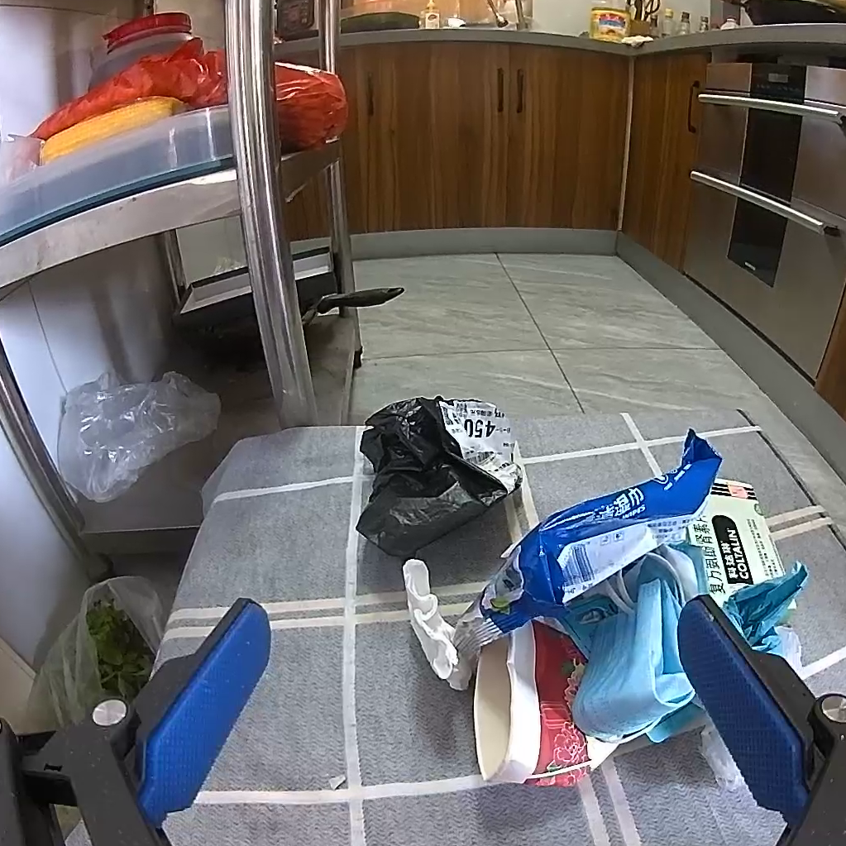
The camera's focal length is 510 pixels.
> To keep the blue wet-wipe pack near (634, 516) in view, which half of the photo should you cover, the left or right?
left
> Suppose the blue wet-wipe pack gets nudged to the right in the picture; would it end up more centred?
no
